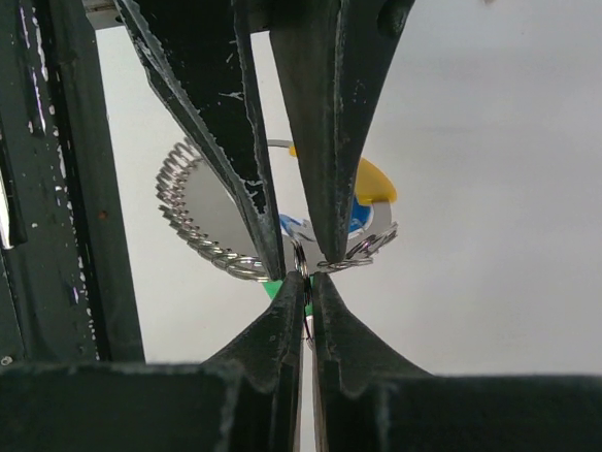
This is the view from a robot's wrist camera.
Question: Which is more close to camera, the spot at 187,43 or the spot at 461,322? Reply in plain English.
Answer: It looks like the spot at 187,43 is nearer.

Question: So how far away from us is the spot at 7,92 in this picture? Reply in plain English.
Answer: Roughly 36.0 centimeters.

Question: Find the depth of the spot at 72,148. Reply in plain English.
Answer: The camera is 38.5 centimeters from the spot at 72,148.

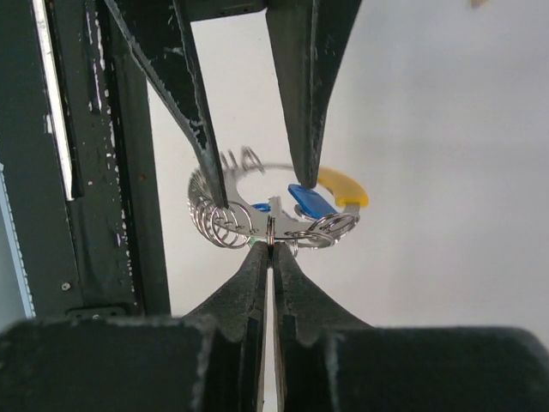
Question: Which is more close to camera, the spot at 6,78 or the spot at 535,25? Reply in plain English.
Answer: It looks like the spot at 6,78 is nearer.

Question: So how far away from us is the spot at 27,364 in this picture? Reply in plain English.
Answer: Roughly 3.1 centimeters.

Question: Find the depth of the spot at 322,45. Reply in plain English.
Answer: The camera is 11.6 centimeters from the spot at 322,45.

